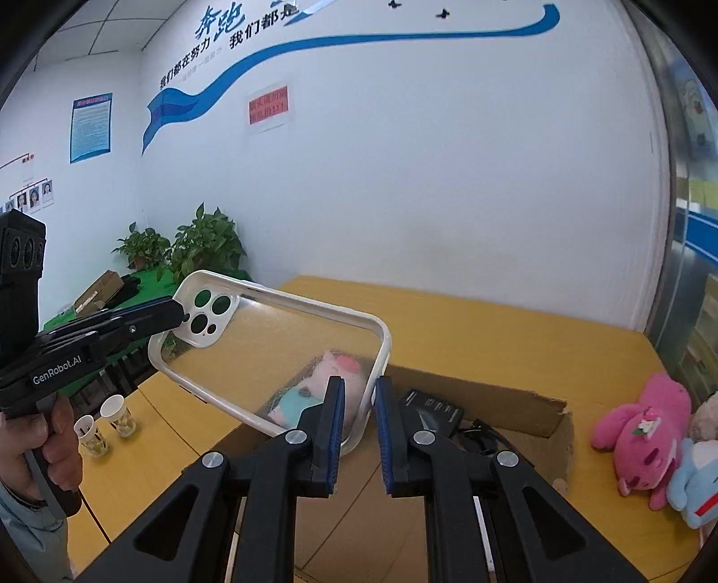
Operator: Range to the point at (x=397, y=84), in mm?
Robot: About 636 millimetres from the camera.
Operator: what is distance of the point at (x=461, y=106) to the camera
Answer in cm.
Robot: 59.4 centimetres or so.
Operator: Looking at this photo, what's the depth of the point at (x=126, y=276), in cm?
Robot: Somewhere near 123.5 centimetres.
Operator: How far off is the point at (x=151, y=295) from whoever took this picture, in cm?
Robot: About 111.6 centimetres.
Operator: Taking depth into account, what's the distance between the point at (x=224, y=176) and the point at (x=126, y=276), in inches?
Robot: It's about 35.1 inches.
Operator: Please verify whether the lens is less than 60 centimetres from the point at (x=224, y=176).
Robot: No.
